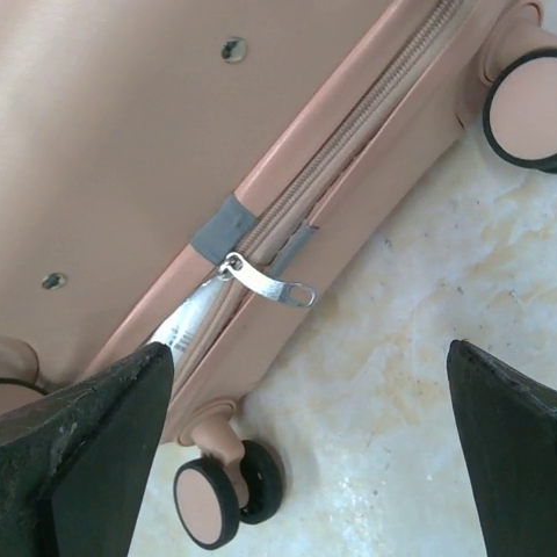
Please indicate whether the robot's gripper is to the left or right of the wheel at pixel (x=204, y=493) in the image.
right

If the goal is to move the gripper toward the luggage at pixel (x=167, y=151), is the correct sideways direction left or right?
left

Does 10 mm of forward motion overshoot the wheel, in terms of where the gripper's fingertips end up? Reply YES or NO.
NO

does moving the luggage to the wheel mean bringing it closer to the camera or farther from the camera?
farther

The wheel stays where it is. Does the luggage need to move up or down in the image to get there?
down

